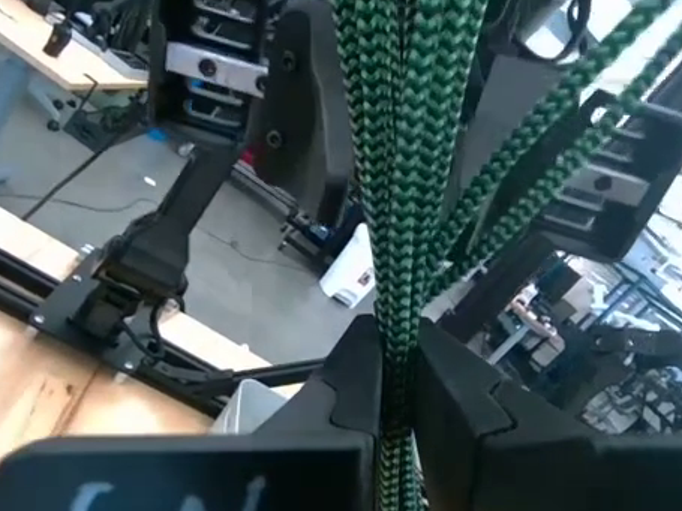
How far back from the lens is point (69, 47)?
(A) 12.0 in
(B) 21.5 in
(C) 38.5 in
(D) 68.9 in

D

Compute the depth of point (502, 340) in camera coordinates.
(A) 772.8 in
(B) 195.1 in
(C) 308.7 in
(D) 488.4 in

B

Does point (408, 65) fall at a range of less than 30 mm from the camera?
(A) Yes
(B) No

B

